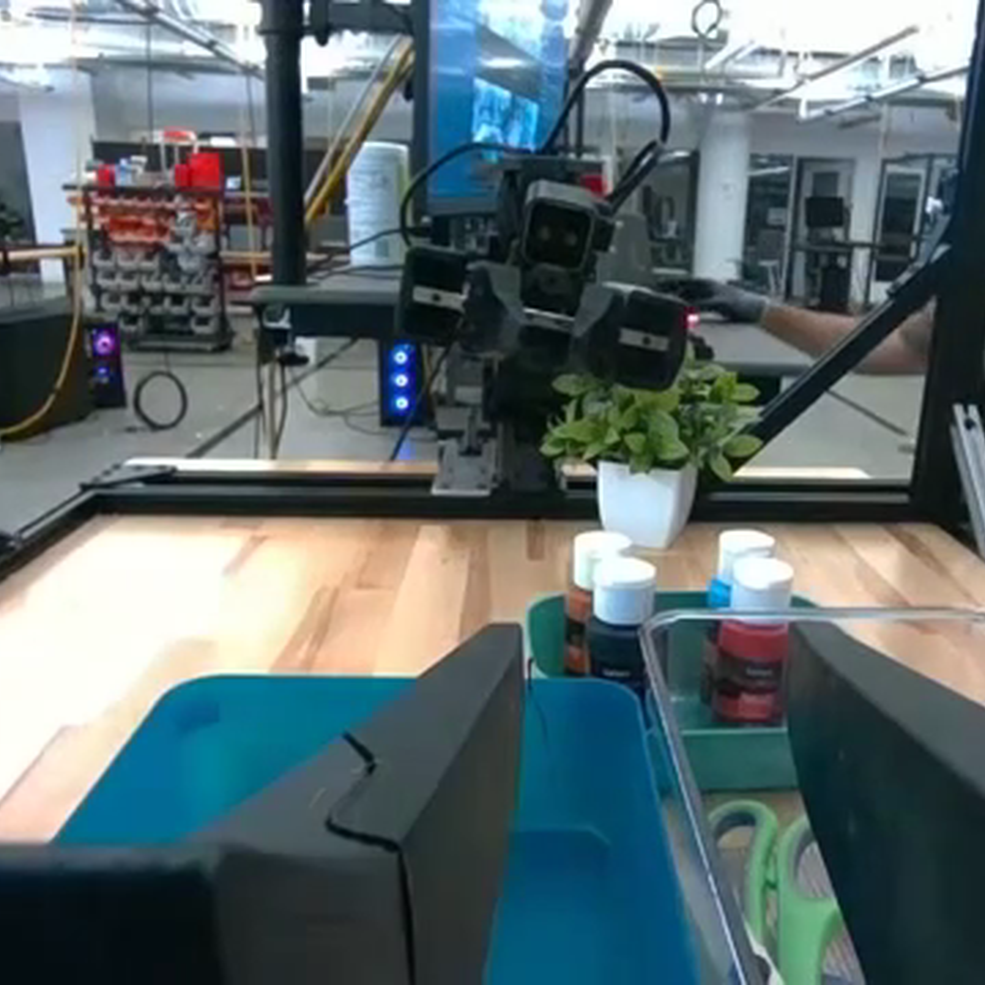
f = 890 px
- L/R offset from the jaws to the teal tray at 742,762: 0.061 m right
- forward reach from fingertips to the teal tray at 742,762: 0.226 m
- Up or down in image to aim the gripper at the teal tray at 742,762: down
